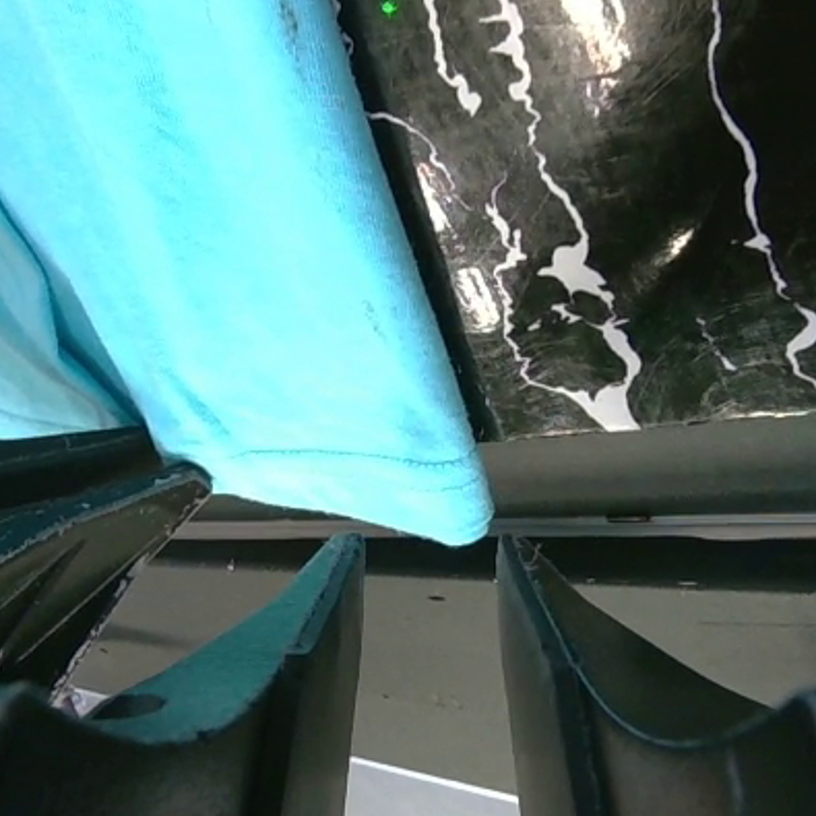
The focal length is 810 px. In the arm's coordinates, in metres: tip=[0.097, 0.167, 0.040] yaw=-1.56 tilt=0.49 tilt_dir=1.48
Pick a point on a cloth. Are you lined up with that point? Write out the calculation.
Cloth: pixel (79, 195)
Where the gripper would land: (500, 444)
Error right in the picture: about -0.094 m
Error up in the picture: about 0.037 m
Picture right, in the arm's axes = (cos(yaw), sin(yaw)) = (cos(-1.56), sin(-1.56)) = (0.011, -1.000)
Picture up, in the arm's axes = (-sin(yaw), cos(yaw)) = (1.000, 0.011)
Move = error right * picture right + error up * picture up = -0.094 * (0.011, -1.000) + 0.037 * (1.000, 0.011) = (0.036, 0.094) m
Target = tip + move = (0.097, 0.167) + (0.036, 0.094) = (0.133, 0.261) m
Length of the move = sqrt(0.036^2 + 0.094^2) = 0.101 m
Lined up (within 0.02 m)? 0.101 >= 0.02, so no
